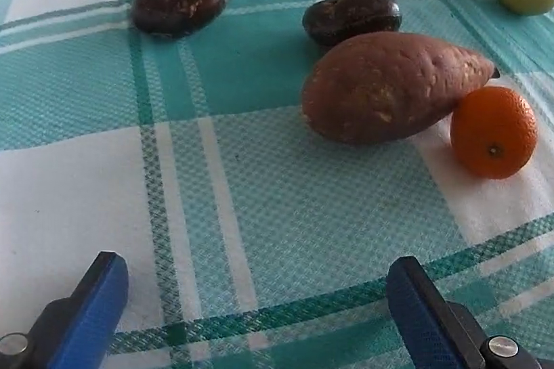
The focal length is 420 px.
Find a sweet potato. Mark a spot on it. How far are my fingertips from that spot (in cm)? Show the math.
Where the fingertips would meet: at (254, 259), depth: about 13.1 cm
Sweet potato: at (388, 88), depth: about 12.8 cm
Ahead = object depth - fingertip depth = 12.8 - 13.1 = -0.3 cm
Right of the fingertips: about 4.3 cm
Down from the fingertips: about -5.5 cm
Distance = sqrt(ahead^2 + right^2 + down^2) = sqrt((-0.3)^2 + 4.3^2 + (-5.5)^2) = 7.0 cm
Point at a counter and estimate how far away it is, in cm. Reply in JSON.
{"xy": [192, 190], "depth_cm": 13.9}
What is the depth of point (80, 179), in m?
0.139
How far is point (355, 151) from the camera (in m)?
0.152
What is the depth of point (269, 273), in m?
0.121
